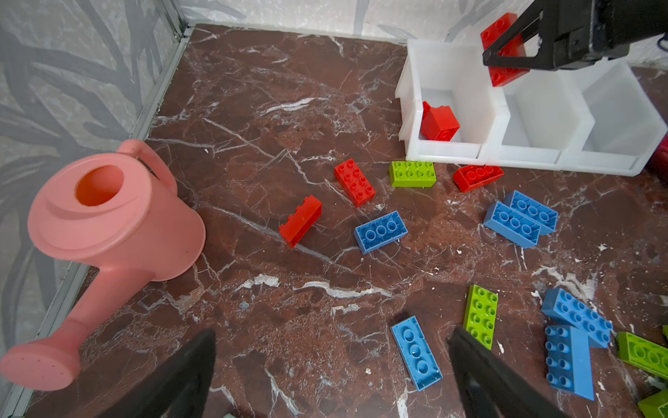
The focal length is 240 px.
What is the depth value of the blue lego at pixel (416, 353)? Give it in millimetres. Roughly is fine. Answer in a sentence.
The blue lego at pixel (416, 353) lies at roughly 276 millimeters from the camera.
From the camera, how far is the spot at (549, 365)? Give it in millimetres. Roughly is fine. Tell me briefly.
The spot at (549, 365) is at a depth of 279 millimeters.
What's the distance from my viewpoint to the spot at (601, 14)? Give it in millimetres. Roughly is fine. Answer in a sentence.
In camera coordinates, the spot at (601, 14) has a depth of 195 millimeters.
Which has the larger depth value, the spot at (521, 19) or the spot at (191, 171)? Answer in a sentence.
Between the spot at (521, 19) and the spot at (191, 171), the object deeper in the scene is the spot at (191, 171).
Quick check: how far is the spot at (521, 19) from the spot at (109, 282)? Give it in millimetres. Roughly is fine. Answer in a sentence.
From the spot at (521, 19) to the spot at (109, 282) it is 462 millimeters.
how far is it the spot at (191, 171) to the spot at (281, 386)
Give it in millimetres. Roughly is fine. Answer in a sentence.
A straight line from the spot at (191, 171) to the spot at (281, 386) would be 298 millimeters long.
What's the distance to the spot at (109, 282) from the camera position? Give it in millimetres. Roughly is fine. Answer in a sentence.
The distance between the lens and the spot at (109, 282) is 211 millimeters.
